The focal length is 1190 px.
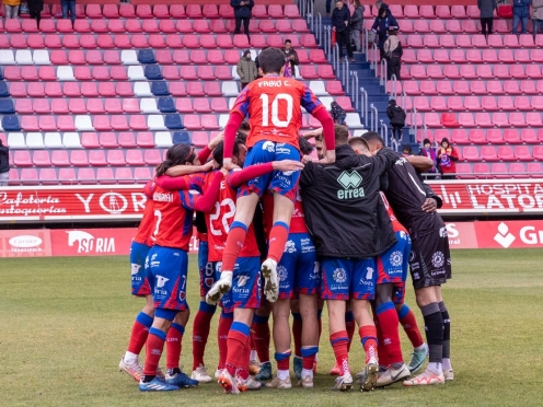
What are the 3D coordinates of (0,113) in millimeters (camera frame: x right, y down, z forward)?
(-7291, -2430, 31935)

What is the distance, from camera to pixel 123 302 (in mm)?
16061

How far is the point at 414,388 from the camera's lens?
873cm

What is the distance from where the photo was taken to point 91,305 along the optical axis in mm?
15584

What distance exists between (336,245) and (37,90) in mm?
25402

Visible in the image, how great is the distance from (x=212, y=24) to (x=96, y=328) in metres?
24.5

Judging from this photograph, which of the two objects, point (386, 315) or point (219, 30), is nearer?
point (386, 315)

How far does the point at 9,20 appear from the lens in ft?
114

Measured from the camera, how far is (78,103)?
107 feet

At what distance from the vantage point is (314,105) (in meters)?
9.14

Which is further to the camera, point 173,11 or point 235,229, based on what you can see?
point 173,11

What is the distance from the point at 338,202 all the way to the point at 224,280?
109 cm

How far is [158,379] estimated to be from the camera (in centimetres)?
900

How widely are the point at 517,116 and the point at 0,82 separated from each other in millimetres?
14762

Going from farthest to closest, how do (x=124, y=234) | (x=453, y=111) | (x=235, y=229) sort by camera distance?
(x=453, y=111) > (x=124, y=234) > (x=235, y=229)

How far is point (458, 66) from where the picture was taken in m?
35.9

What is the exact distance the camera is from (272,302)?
8.85m

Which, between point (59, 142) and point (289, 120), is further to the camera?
point (59, 142)

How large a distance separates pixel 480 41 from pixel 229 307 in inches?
1151

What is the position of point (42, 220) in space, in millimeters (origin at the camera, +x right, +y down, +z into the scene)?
(-5323, 394, 27535)

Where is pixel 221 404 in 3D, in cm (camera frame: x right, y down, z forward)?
(-34, 138, 814)

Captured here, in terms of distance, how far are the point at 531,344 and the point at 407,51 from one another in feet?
85.4

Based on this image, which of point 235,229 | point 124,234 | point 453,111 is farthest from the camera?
point 453,111
